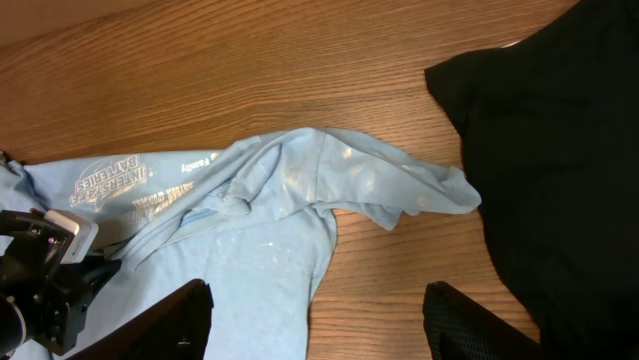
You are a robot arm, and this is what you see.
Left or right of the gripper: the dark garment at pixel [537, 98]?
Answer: right
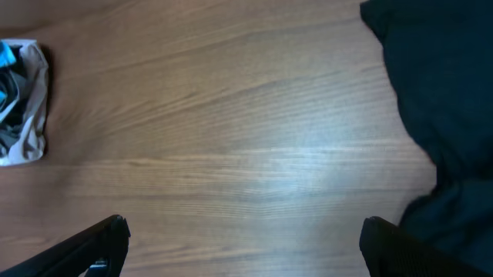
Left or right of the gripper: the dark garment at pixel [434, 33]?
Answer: right
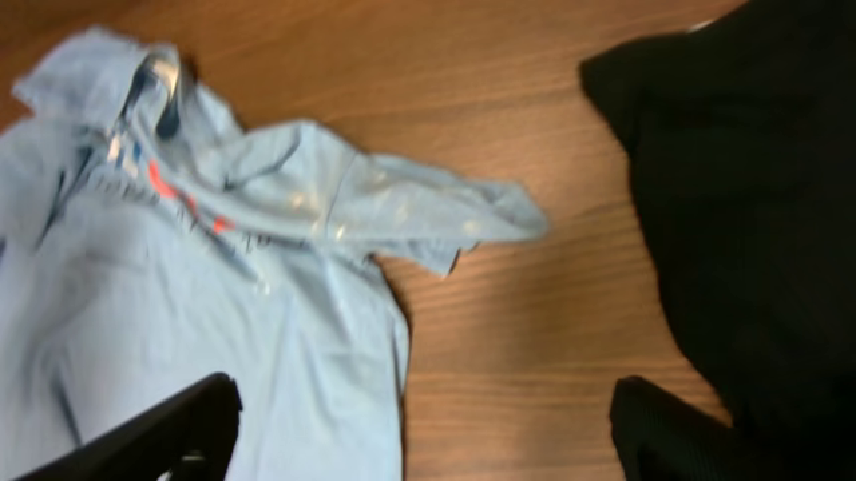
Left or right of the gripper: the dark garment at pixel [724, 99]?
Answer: right
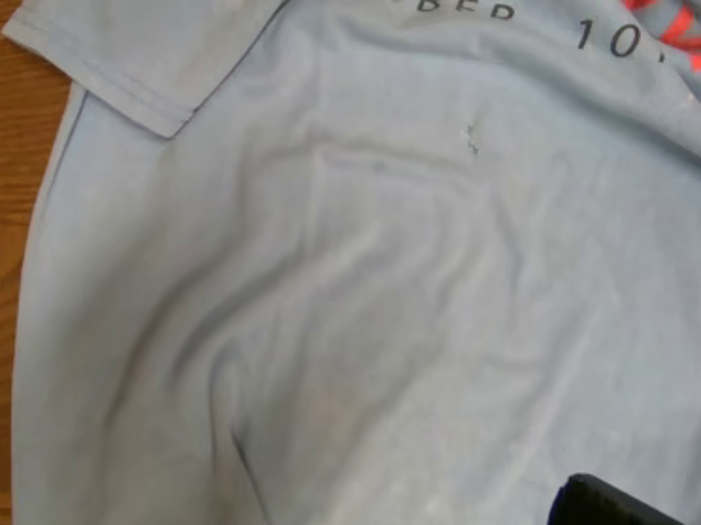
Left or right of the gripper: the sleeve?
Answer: left
